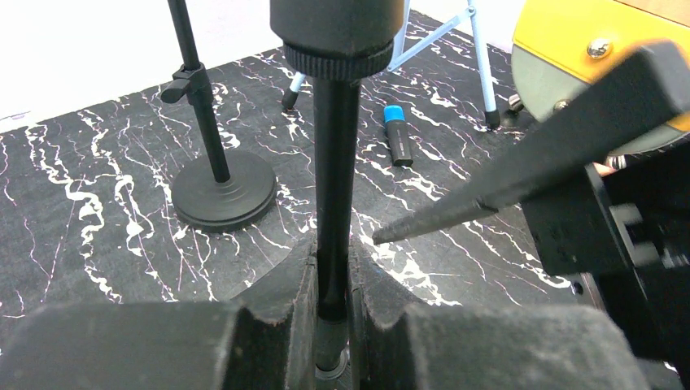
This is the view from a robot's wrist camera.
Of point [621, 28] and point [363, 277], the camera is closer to point [363, 277].
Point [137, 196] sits 0.380 metres from the camera.
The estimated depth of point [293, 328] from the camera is 0.060 metres.
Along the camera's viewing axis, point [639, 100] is 0.093 metres out.
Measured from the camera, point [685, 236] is 0.118 metres away.
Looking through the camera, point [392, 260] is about 0.341 metres away.
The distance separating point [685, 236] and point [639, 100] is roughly 0.060 metres.
